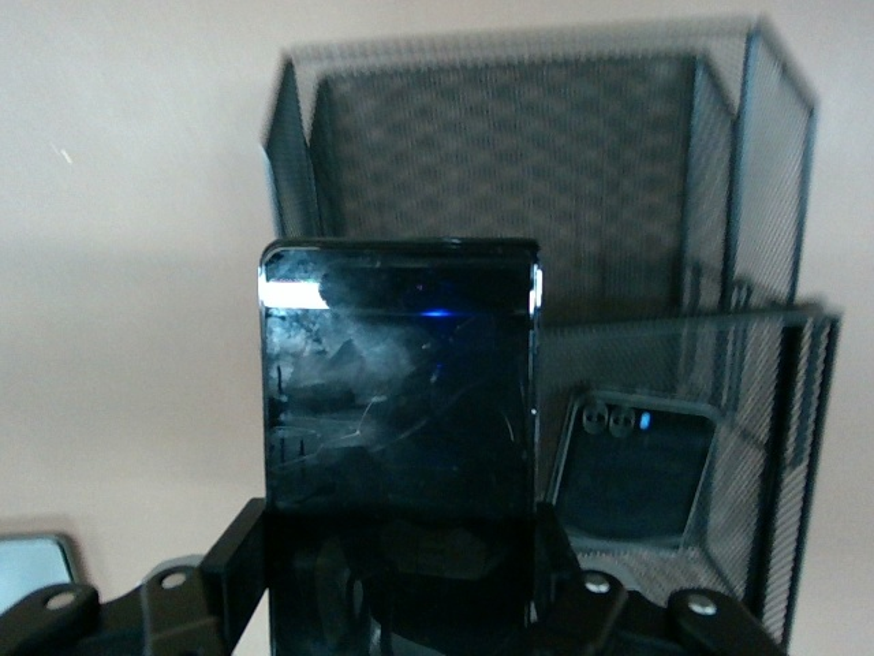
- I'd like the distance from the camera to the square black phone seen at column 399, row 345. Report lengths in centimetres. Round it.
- 13 cm
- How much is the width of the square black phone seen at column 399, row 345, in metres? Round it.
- 0.07 m
